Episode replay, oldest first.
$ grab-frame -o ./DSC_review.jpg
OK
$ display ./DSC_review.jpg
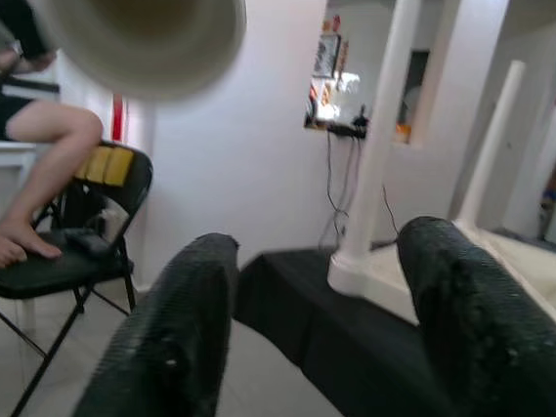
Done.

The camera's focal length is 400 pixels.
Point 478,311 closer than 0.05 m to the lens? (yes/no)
no

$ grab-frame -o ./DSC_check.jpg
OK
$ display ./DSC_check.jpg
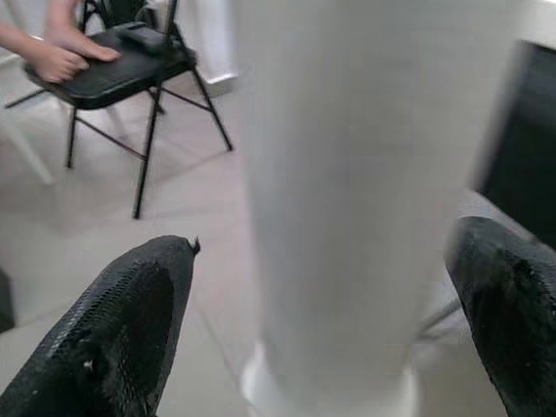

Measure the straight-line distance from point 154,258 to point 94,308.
about 0.021 m

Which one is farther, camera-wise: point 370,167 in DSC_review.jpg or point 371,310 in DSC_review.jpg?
point 370,167 in DSC_review.jpg

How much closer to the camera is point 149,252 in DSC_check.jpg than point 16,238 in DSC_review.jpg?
1.120 m

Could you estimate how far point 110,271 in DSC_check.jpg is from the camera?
about 0.077 m

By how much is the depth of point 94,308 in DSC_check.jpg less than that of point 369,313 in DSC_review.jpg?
0.397 m

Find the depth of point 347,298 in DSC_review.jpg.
about 0.490 m

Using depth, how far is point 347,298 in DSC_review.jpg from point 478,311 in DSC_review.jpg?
about 0.438 m

